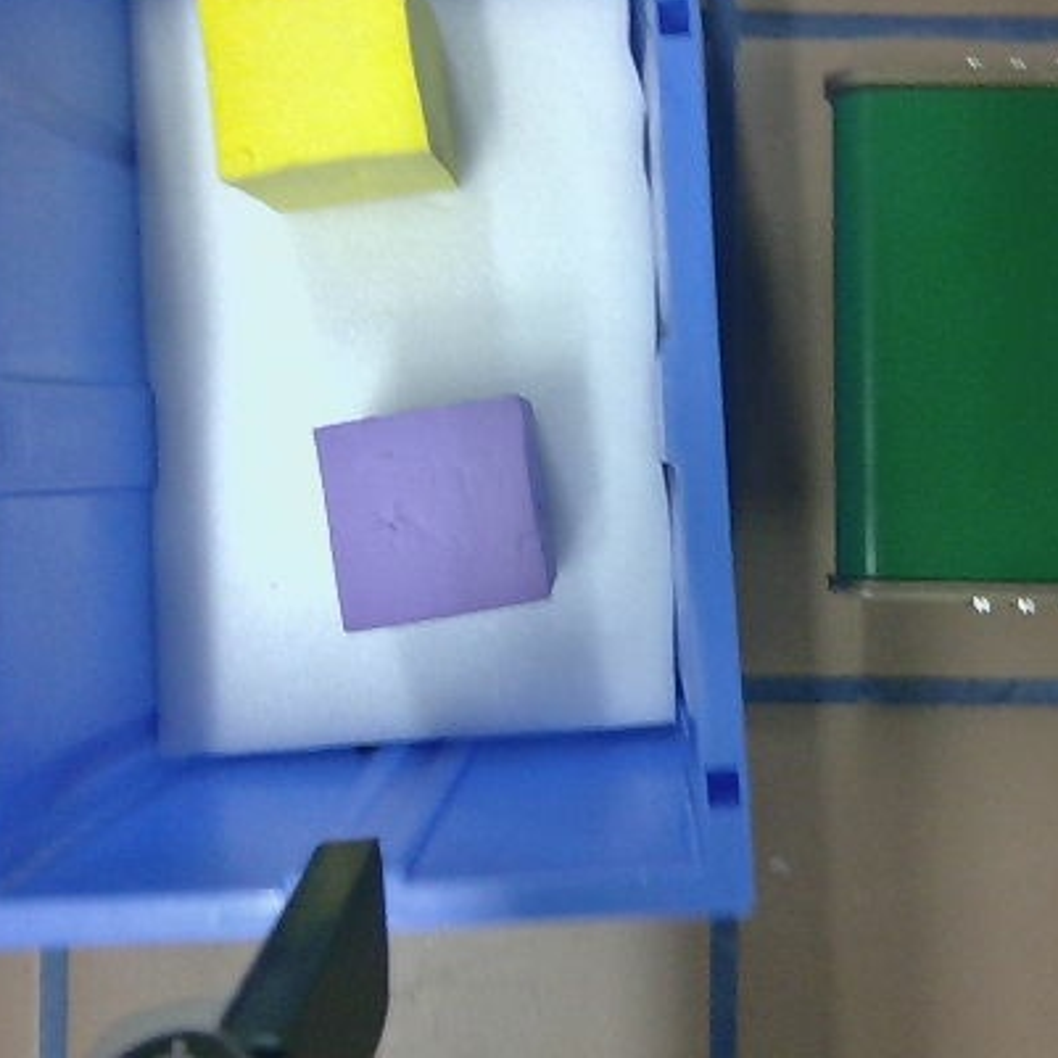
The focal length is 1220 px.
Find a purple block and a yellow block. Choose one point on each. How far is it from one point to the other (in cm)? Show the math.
Purple block: at (431, 507), depth ≈ 36.7 cm
Yellow block: at (325, 67), depth ≈ 36.4 cm
Gap in the image plane ≈ 13.5 cm
Depth gap = 36.7 - 36.4 = 0.3 cm
Straight-line distance = √(gap in the image plane² + depth gap²) = √(13.5² + 0.3²) = 13.5 cm
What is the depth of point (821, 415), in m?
0.45
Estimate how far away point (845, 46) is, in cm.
45.0
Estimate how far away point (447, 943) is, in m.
0.45
